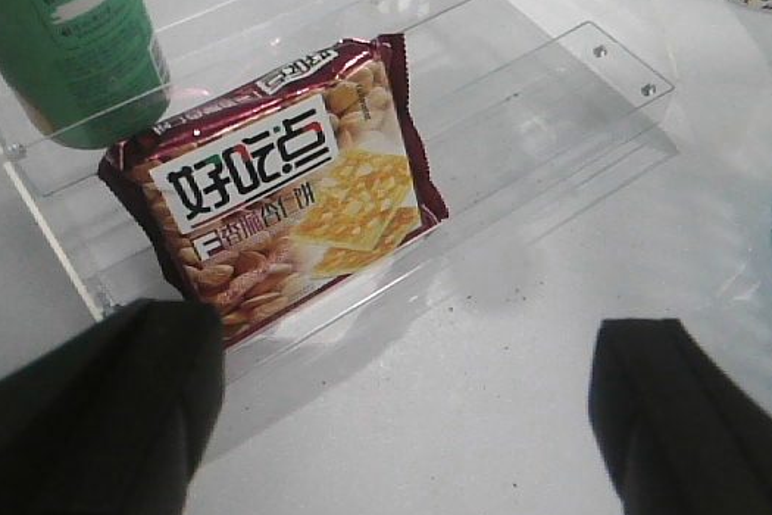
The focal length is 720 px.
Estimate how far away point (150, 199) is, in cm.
30.1
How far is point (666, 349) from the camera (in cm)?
10.0
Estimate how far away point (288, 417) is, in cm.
36.0
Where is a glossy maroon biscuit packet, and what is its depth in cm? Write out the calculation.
Location: (268, 192)
Opposite edges: (156, 254), (412, 121)
Apparent span = √((412 − 156)² + (254 − 121)²) = 288 px
Real span ≈ 13.5 cm
Depth = focal length × real span ÷ apparent span = 720 × 13.5 ÷ 288 = 33.8 cm
